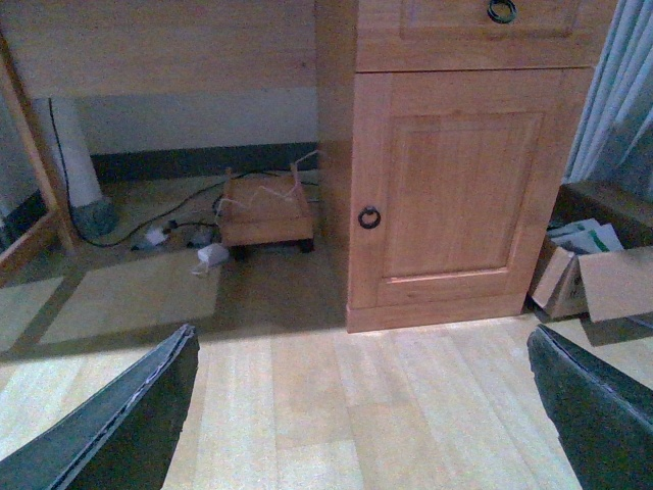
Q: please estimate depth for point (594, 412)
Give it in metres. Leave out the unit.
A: 0.079
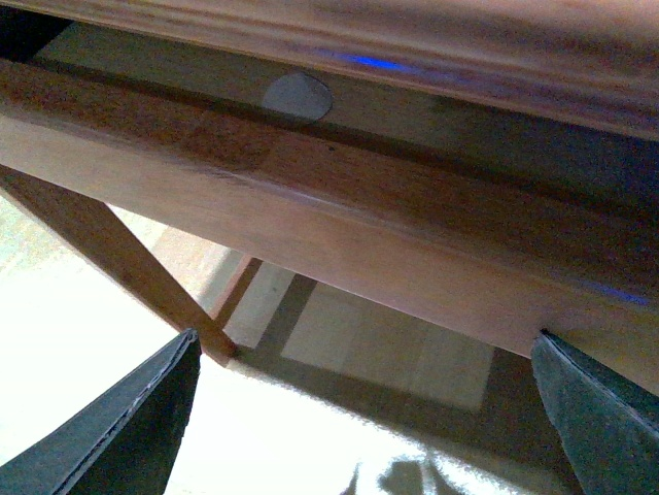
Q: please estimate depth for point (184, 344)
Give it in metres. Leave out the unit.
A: 0.091
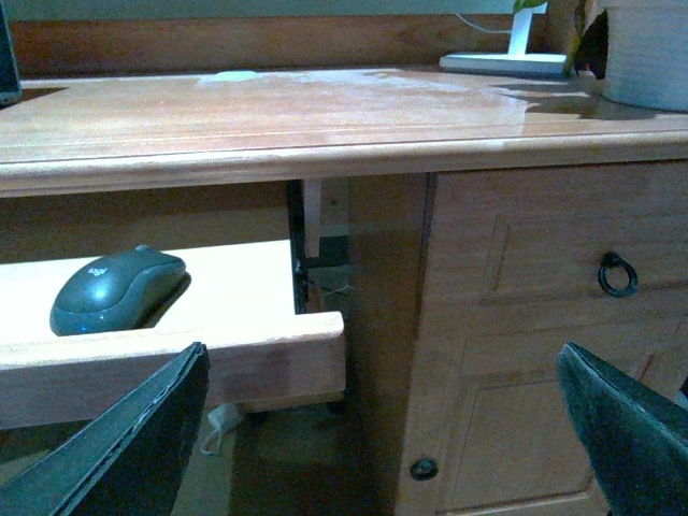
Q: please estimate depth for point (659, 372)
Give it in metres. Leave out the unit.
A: 0.569
